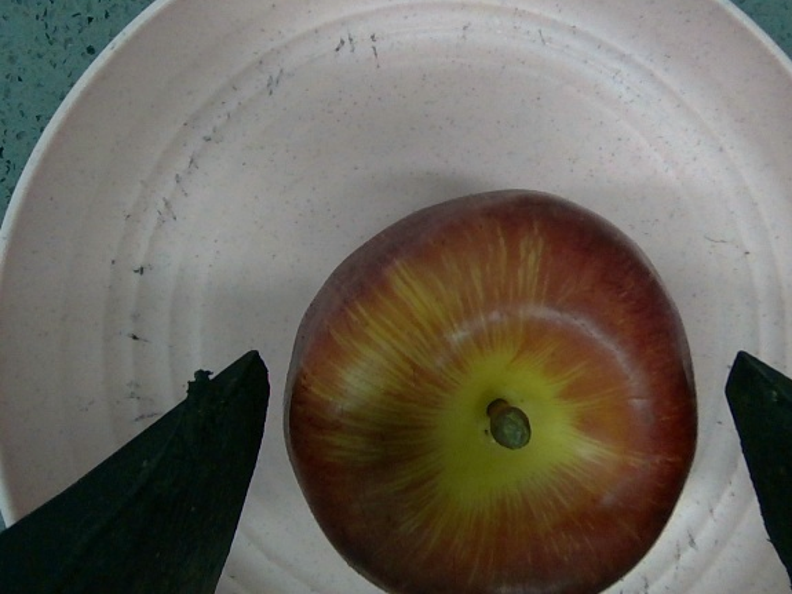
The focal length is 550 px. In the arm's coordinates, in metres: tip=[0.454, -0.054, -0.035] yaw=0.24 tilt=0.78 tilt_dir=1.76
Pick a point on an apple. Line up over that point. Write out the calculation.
Apple: pixel (491, 401)
Spot straight below the gripper: (495, 371)
Offset right in the image ≈ -0.003 m
Offset up in the image ≈ -0.005 m
Image right, in the arm's axes = (cos(yaw), sin(yaw)) = (cos(0.24), sin(0.24)) = (0.971, 0.238)
Image up, in the arm's axes = (-sin(yaw), cos(yaw)) = (-0.238, 0.971)
Move = offset right × image right + offset up × image up = -0.003 × (0.971, 0.238) + (-0.005) × (-0.238, 0.971) = (-0.002, -0.006) m
Goal = tip + move = (0.454, -0.054) + (-0.002, -0.006) = (0.452, -0.060) m
Length of the move = √((-0.002)² + (-0.006)²) = 0.006 m
Lined up to begin with (within 0.02 m)? 0.006 < 0.02, so yes
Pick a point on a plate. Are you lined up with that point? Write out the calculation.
Plate: pixel (413, 84)
Spot straight below the gripper: (495, 371)
Offset right in the image ≈ -0.017 m
Offset up in the image ≈ 0.083 m
Image right, in the arm's axes = (cos(yaw), sin(yaw)) = (cos(0.24), sin(0.24)) = (0.971, 0.238)
Image up, in the arm's axes = (-sin(yaw), cos(yaw)) = (-0.238, 0.971)
Move = offset right × image right + offset up × image up = -0.017 × (0.971, 0.238) + 0.083 × (-0.238, 0.971) = (-0.036, 0.077) m
Goal = tip + move = (0.454, -0.054) + (-0.036, 0.077) = (0.418, 0.023) m
Length of the move = √((-0.036)² + 0.077²) = 0.085 m
Lined up (within 0.02 m)? 0.085 ≥ 0.02, so no
